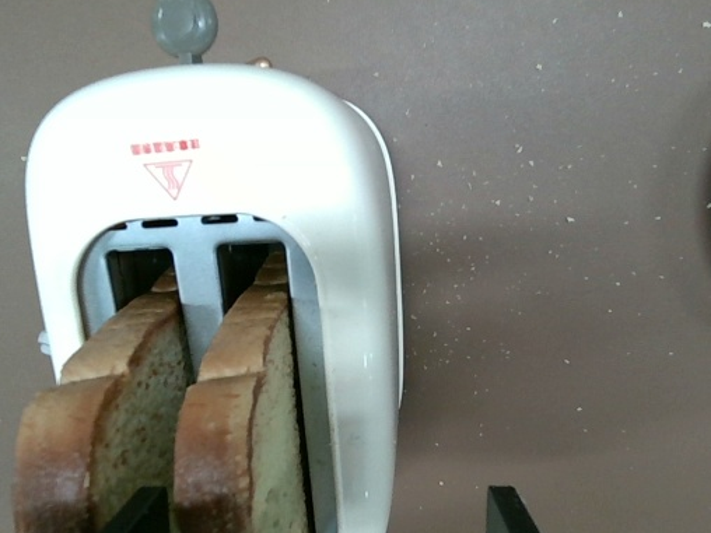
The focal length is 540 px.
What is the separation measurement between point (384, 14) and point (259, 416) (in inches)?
10.23

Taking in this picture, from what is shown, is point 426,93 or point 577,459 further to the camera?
point 577,459

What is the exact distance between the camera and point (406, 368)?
0.363 metres

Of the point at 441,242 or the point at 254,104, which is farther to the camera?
the point at 441,242

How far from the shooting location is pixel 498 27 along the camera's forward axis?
0.317 metres

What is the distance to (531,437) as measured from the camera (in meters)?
0.366

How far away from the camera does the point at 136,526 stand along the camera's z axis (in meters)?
0.128

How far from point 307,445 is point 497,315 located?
18.5 cm

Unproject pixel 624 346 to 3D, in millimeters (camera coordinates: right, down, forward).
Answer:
(176, 52, 348)

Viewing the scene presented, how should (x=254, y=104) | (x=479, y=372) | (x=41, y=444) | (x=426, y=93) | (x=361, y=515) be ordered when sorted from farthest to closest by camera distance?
(x=479, y=372) → (x=426, y=93) → (x=361, y=515) → (x=254, y=104) → (x=41, y=444)

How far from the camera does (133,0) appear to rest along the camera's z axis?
13.05 inches

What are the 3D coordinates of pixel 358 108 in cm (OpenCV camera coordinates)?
(0.2, -9.5, 33.3)

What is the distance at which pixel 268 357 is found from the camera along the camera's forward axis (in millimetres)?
161

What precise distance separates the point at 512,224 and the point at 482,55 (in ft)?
0.334

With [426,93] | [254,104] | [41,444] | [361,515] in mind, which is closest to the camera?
[41,444]

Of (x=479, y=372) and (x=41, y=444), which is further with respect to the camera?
(x=479, y=372)

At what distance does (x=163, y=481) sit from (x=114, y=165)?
4.22 inches

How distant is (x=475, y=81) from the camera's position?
0.324 meters

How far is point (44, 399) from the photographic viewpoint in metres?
0.143

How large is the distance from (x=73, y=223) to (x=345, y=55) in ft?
0.651

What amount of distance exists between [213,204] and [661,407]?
32.5 centimetres

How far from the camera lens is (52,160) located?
18.8 cm

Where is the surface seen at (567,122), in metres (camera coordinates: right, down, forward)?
(0.126, -0.086, 0.324)
